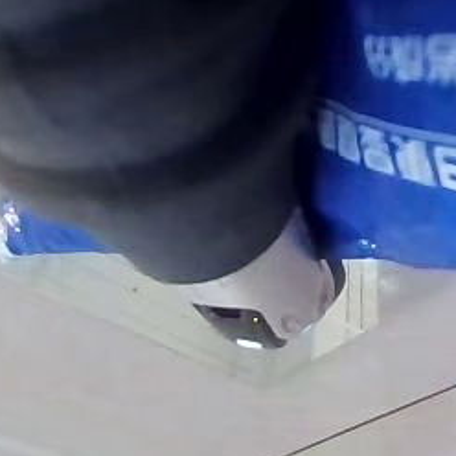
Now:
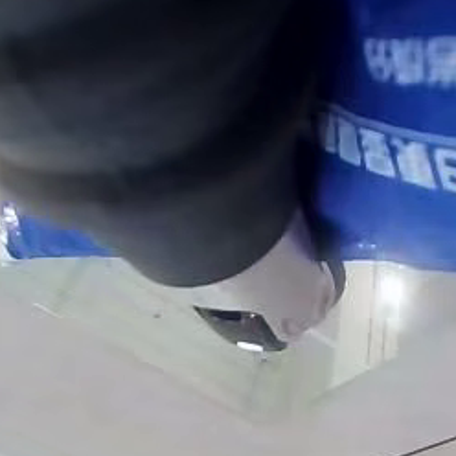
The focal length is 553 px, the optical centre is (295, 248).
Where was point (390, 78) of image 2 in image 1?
on the gripper
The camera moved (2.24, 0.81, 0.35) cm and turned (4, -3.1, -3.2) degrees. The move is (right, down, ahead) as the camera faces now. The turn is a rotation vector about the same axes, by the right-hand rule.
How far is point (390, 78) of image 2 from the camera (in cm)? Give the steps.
Match in image 1: it moves with the camera, so can't triangulate
Depth by eye: about 6.7 cm
